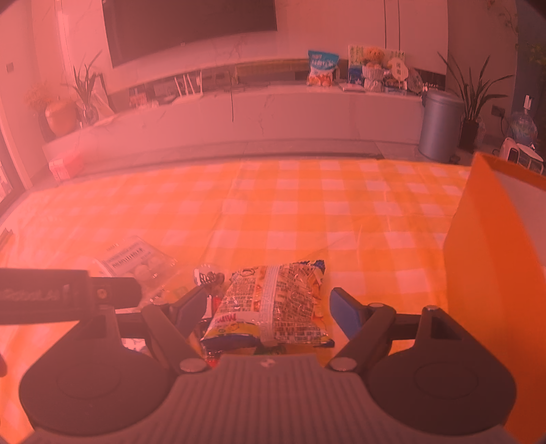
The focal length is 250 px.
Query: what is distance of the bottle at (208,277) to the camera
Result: I'd estimate 21 cm.
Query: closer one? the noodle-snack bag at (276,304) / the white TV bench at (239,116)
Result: The noodle-snack bag.
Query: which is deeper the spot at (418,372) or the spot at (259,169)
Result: Probably the spot at (259,169).
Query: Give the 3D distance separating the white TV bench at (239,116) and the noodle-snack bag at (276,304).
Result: About 147 cm.
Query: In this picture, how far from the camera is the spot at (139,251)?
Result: Roughly 24 cm.
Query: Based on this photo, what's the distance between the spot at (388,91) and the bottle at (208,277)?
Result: My estimate is 160 cm.
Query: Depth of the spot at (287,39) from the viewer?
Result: Roughly 128 cm from the viewpoint.
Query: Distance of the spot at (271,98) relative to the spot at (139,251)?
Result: That's roughly 135 cm.
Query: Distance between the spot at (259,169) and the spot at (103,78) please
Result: Looks like 202 cm.
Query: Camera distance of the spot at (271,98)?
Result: That's 134 cm.
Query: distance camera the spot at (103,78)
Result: Around 145 cm.
